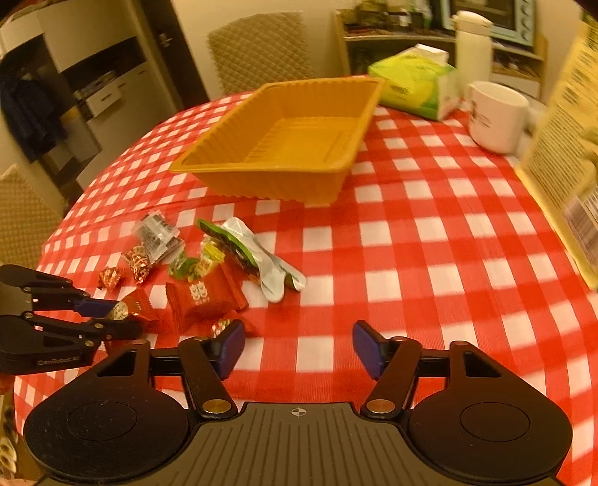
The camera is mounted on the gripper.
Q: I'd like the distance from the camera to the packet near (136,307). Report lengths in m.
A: 0.229
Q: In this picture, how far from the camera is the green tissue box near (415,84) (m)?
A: 0.342
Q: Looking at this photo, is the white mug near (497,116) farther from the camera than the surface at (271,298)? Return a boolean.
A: True
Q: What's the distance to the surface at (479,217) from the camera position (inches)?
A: 9.5
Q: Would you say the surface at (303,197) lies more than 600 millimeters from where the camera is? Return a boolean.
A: False
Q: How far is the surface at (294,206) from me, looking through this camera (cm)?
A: 30.0
